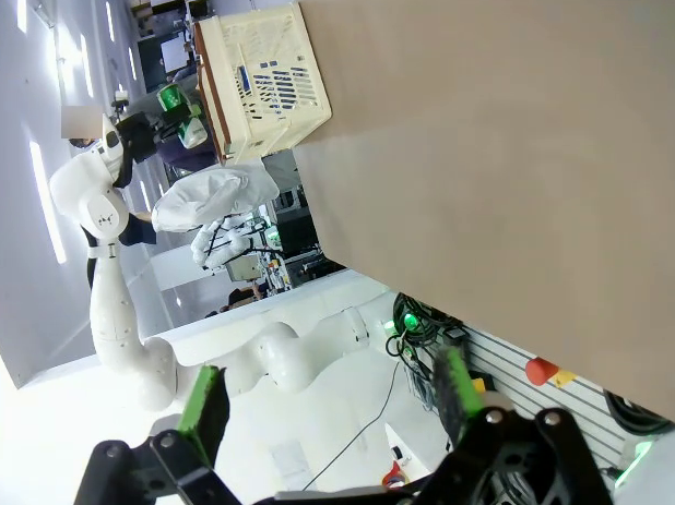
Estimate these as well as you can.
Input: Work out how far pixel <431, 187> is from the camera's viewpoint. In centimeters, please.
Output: 47.0
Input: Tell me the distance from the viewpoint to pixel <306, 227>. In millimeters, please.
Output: 2888
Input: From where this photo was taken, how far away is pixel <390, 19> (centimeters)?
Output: 41.3
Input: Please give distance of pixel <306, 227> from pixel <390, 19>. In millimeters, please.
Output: 2493
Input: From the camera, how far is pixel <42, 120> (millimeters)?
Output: 2765
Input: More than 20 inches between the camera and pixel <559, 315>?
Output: no
